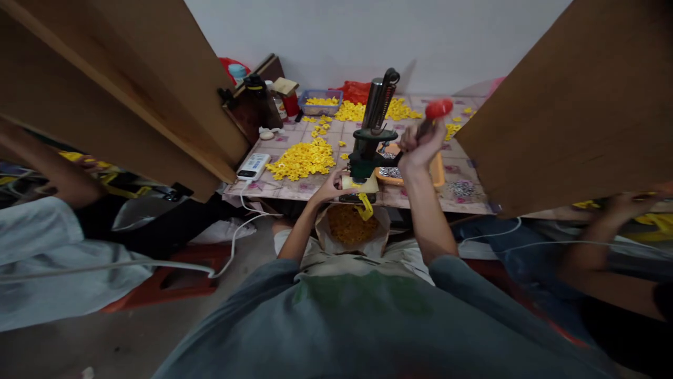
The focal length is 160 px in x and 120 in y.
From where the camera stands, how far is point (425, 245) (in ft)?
1.137

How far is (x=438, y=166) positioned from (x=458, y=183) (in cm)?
12.8

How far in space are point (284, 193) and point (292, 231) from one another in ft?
0.588

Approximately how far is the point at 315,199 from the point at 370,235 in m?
0.604

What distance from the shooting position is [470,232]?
732 mm

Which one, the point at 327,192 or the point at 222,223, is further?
the point at 222,223

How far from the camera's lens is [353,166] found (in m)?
0.396

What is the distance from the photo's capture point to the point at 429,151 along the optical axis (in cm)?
27.5

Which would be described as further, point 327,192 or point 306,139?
point 306,139

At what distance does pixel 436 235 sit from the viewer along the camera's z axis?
0.329 meters

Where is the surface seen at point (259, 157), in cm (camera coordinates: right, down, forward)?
(-27.5, -14.6, 61.4)

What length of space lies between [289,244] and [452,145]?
0.800 meters

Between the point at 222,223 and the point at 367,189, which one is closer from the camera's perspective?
the point at 367,189

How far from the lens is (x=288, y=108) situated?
792 mm

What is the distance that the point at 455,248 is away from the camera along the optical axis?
1.103 feet

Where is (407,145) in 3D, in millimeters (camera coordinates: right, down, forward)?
(144, -106, 315)

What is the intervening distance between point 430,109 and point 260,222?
51.47 inches

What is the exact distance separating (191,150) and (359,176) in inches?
17.30

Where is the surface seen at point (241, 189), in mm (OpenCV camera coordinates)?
(-309, 12, 555)

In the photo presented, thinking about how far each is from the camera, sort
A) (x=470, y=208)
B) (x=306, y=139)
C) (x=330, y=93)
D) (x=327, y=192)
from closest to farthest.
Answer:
1. (x=327, y=192)
2. (x=470, y=208)
3. (x=306, y=139)
4. (x=330, y=93)

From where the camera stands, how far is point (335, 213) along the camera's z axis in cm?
100.2

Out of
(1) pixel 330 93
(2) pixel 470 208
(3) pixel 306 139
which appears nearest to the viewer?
(2) pixel 470 208

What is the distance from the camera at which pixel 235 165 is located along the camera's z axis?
2.062 feet
